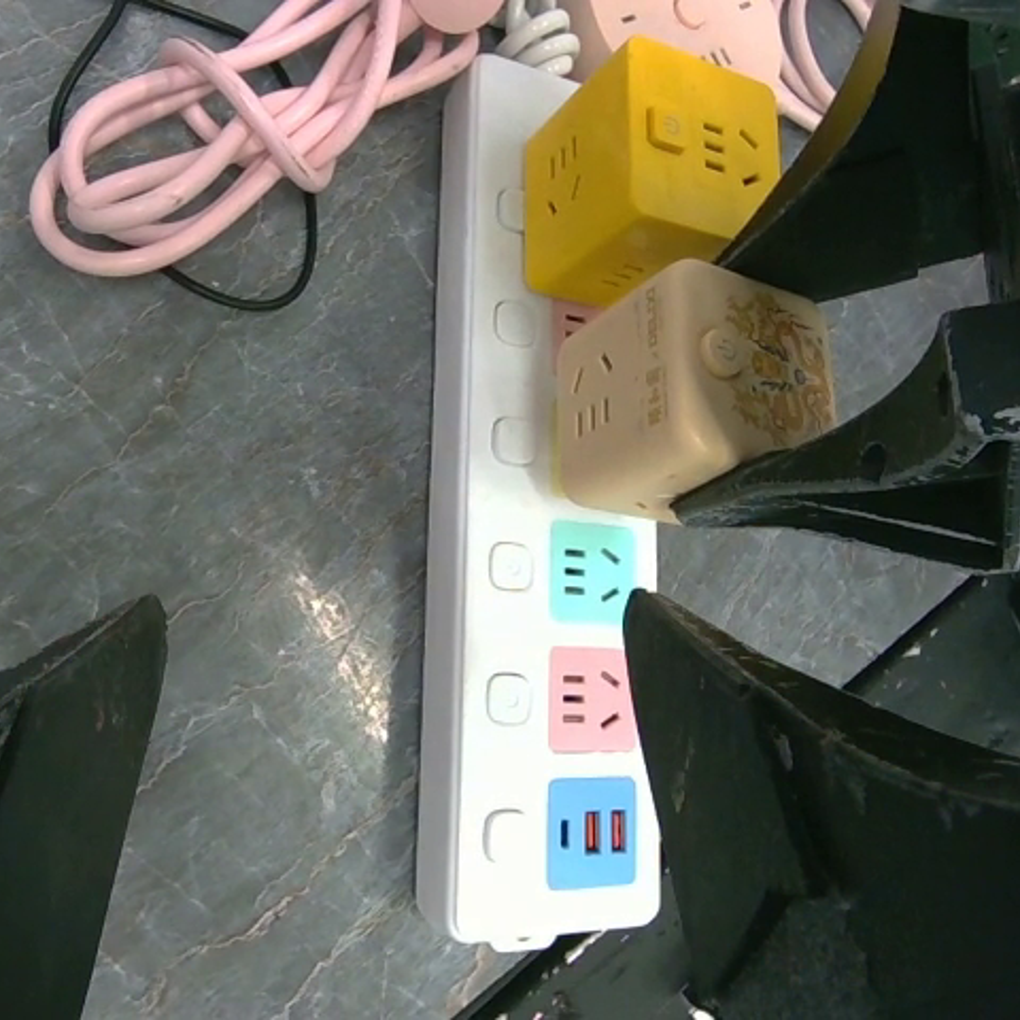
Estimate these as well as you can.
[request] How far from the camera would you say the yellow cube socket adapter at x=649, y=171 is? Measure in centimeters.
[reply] 23.8 centimeters
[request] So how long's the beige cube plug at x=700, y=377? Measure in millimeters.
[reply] 84 millimeters
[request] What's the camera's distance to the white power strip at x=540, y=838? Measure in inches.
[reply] 10.2 inches
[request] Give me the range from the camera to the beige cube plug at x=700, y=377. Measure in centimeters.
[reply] 20.8 centimeters
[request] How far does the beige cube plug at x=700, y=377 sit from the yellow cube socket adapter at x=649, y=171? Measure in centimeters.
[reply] 7.1 centimeters
